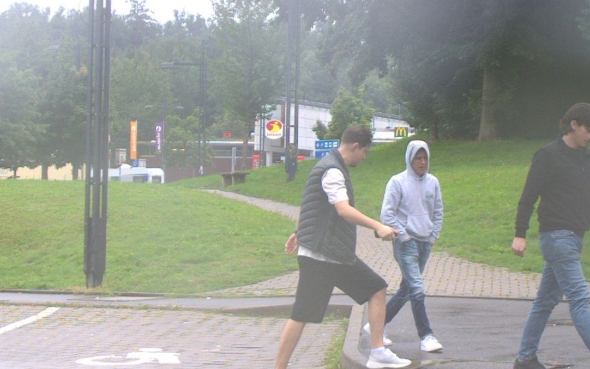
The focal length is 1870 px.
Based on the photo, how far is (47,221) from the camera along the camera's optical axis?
28.1 meters

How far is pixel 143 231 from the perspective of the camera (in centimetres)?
2689

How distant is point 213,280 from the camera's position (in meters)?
23.3

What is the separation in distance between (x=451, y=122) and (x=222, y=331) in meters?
36.2

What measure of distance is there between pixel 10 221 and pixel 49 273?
139 inches

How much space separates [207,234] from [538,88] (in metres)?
25.3

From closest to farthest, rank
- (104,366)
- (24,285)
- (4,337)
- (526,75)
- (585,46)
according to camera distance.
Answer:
(104,366), (4,337), (24,285), (526,75), (585,46)

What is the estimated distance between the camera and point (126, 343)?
17.1 m

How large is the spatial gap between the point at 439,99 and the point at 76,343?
37.2 metres

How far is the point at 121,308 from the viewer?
67.2 ft

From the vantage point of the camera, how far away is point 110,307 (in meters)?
20.5

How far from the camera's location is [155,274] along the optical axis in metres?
24.2

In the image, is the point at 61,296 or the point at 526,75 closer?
the point at 61,296

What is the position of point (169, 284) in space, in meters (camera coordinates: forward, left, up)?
(23.14, 1.56, -1.24)

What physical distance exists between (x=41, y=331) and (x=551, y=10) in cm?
2943

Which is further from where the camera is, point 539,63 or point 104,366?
point 539,63

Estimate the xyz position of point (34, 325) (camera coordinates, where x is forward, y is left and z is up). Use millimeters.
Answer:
(18992, 2662, -1431)

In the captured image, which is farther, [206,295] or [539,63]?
[539,63]

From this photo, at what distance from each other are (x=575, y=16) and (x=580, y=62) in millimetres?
2016

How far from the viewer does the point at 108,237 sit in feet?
76.0

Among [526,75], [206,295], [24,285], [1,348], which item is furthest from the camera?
[526,75]

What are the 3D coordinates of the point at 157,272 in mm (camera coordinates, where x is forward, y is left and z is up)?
(24311, 1794, -1140)

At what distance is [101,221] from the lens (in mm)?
27927
